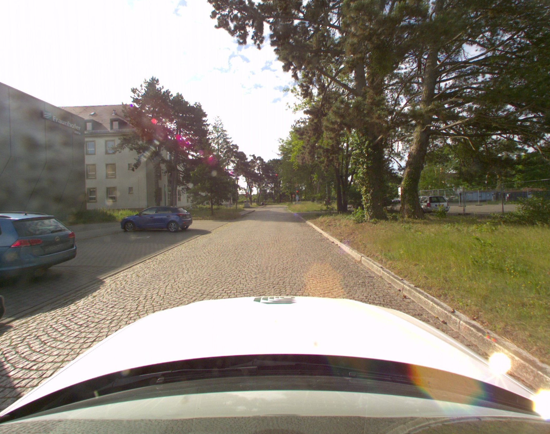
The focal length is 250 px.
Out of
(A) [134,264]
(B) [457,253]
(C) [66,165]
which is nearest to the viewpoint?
(B) [457,253]

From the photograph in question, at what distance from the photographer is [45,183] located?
67.1 ft

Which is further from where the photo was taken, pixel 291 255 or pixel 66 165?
pixel 66 165

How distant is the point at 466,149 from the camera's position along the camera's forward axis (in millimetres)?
14382

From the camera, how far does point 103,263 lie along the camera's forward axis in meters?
7.21

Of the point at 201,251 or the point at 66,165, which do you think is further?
the point at 66,165

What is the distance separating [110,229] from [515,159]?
24.3 meters

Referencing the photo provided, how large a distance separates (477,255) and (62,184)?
28609 millimetres

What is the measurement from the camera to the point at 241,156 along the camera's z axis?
71.2 meters

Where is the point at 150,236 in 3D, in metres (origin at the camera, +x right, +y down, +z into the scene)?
(-6.39, 0.97, 13.05)

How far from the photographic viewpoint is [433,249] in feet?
18.5

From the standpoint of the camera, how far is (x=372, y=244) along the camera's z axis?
715cm

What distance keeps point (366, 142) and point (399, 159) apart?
37.0 ft

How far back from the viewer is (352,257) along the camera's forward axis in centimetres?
709

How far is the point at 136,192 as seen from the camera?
36.6m

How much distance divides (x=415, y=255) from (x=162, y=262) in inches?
247

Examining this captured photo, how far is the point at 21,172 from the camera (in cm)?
1843

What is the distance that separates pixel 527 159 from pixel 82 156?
114 feet

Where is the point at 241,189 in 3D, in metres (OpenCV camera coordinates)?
(-9.47, -7.82, 72.06)

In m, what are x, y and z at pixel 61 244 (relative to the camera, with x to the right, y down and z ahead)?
(-5.01, 0.63, 5.94)

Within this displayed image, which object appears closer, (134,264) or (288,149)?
(134,264)

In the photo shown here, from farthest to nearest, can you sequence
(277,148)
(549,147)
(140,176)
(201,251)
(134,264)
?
(140,176)
(277,148)
(549,147)
(201,251)
(134,264)

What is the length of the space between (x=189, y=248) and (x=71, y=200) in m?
21.2
